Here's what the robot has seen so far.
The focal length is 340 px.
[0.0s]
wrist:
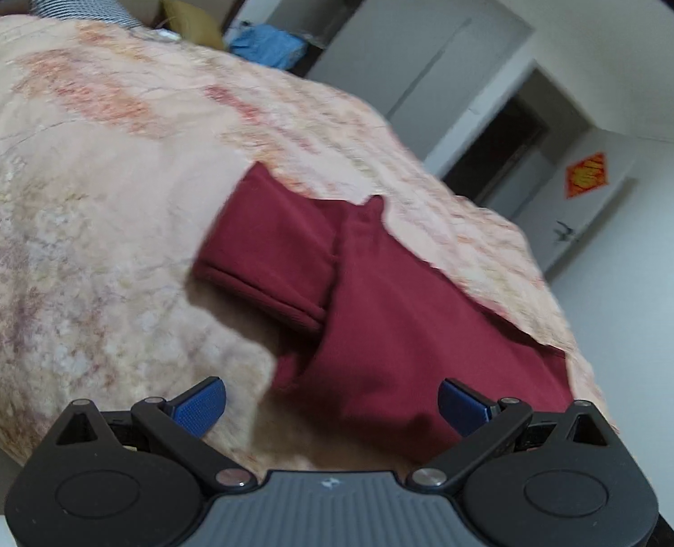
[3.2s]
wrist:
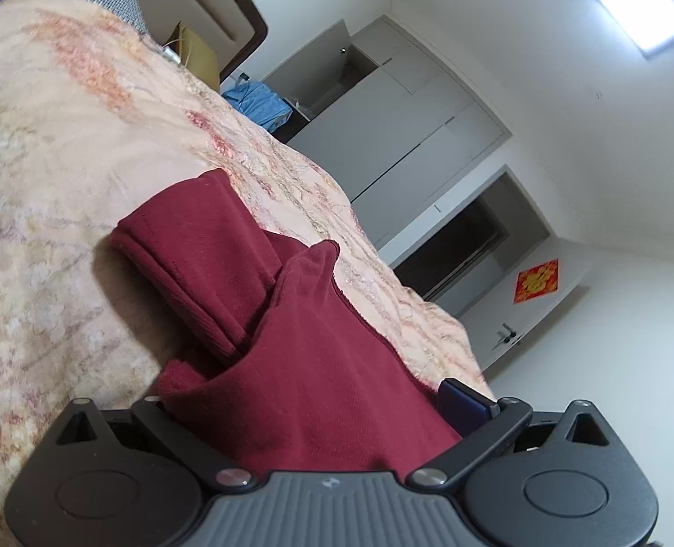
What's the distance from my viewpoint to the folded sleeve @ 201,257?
150 mm
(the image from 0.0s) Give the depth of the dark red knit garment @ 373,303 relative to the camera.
201 mm
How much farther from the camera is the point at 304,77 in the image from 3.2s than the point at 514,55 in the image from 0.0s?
709 mm
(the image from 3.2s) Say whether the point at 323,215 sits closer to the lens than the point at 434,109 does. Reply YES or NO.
YES
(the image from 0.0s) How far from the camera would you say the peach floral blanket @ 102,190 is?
169 mm
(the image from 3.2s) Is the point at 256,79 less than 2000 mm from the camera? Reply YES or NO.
NO
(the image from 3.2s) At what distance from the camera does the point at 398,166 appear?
2907 mm
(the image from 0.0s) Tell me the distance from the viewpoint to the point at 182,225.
191 mm
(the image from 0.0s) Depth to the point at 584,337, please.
1809 mm
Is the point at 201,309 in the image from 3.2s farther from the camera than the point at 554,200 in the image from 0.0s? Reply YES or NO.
NO
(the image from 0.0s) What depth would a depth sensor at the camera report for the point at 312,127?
676 mm
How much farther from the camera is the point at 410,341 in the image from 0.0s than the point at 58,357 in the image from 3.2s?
115 mm
